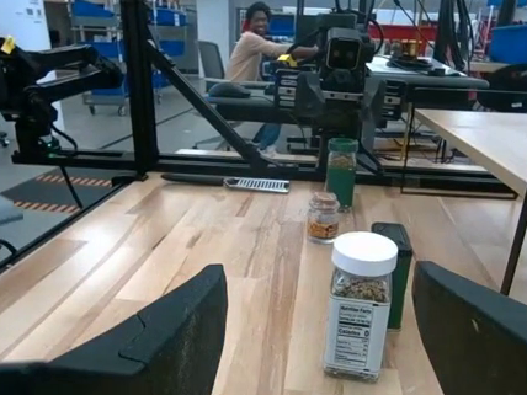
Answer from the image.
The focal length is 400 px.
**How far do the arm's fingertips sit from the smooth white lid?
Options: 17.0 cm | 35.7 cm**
17.0 cm

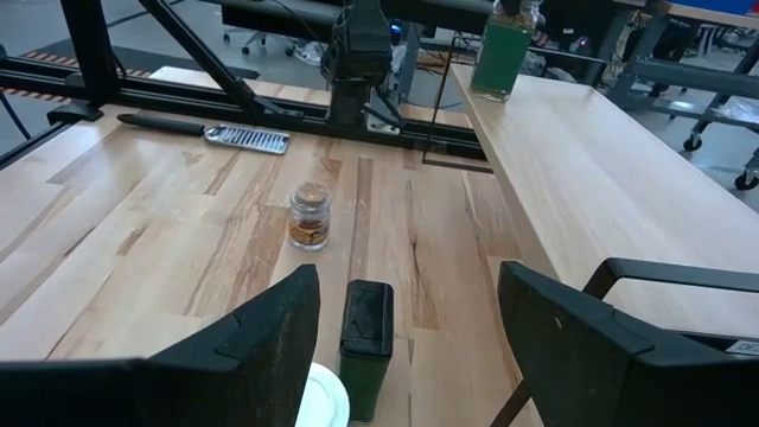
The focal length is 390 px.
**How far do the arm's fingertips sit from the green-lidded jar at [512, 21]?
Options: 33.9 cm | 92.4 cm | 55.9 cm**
33.9 cm

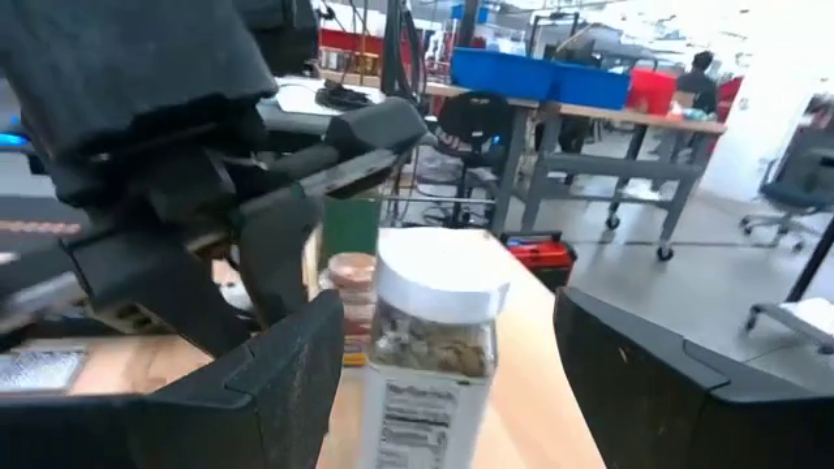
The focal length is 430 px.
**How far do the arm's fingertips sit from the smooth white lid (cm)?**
1.5 cm

